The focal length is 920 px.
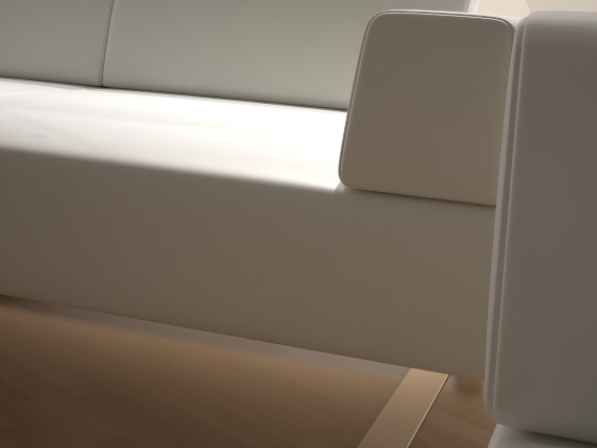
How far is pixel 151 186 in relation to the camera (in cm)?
112

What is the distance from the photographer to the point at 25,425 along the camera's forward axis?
133cm

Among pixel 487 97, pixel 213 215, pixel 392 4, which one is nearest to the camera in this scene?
pixel 487 97

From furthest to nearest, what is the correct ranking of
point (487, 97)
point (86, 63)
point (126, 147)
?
point (86, 63) > point (126, 147) > point (487, 97)

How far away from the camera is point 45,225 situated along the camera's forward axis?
1.18m

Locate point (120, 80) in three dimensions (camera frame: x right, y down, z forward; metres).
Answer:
(-0.35, -0.28, 1.80)

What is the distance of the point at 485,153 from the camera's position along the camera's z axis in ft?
3.19

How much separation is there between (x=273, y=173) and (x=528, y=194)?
2.18 ft

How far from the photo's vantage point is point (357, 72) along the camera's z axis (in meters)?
1.01

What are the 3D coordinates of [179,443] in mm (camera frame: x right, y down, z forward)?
(-151, 275, 1295)

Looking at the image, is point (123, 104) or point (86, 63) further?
point (86, 63)

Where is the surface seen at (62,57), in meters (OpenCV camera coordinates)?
(-0.47, -0.33, 1.84)

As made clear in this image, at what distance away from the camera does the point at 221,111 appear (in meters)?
1.47

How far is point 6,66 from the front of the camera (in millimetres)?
1883

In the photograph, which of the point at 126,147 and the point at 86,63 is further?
the point at 86,63

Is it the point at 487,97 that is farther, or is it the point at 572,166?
the point at 487,97

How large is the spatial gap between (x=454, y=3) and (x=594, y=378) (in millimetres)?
1229

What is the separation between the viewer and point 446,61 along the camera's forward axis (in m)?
0.96

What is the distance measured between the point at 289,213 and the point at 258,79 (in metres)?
0.68

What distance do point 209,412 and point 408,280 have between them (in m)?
0.47

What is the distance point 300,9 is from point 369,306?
78 centimetres

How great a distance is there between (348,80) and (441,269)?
0.69 metres

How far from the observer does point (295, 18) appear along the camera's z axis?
5.47 ft
